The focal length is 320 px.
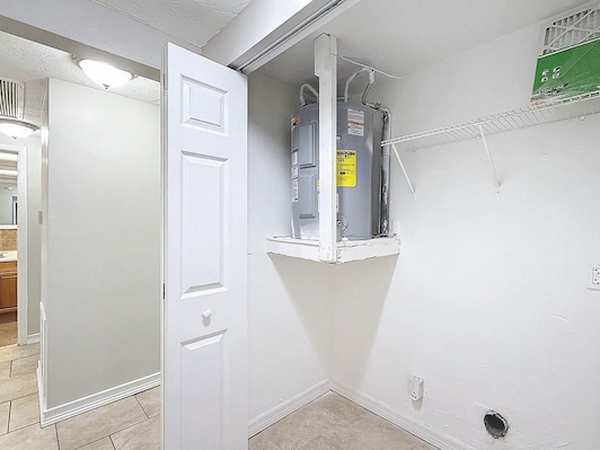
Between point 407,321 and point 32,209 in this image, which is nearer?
point 407,321

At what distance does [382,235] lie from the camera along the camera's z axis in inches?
76.4

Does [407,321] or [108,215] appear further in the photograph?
[108,215]

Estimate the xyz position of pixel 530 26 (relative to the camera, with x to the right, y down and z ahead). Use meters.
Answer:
(1.04, -0.89, 1.41)

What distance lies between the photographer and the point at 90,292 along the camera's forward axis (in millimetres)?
2300

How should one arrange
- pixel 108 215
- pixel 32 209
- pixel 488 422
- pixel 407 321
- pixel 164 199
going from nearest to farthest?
pixel 164 199, pixel 488 422, pixel 407 321, pixel 108 215, pixel 32 209

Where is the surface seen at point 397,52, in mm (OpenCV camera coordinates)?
(502, -883, 1626)

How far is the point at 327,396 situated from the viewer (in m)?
2.32

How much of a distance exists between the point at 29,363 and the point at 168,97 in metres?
3.04

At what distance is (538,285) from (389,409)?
1.19 m

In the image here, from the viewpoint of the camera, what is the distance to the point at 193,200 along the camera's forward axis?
139cm

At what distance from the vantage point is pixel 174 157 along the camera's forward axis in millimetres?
1321

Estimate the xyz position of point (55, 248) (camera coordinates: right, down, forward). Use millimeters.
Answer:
(-1595, 156, 2166)

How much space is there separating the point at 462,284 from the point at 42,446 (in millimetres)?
2514

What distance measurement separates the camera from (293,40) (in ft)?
4.18

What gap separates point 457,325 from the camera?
1.71m

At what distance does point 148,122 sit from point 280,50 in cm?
164

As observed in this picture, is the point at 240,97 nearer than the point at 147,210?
Yes

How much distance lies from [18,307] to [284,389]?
3.02m

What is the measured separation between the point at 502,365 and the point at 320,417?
1151mm

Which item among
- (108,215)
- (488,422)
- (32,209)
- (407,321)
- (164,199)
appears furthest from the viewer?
(32,209)

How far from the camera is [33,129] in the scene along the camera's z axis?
311 centimetres

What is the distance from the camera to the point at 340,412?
2124 mm
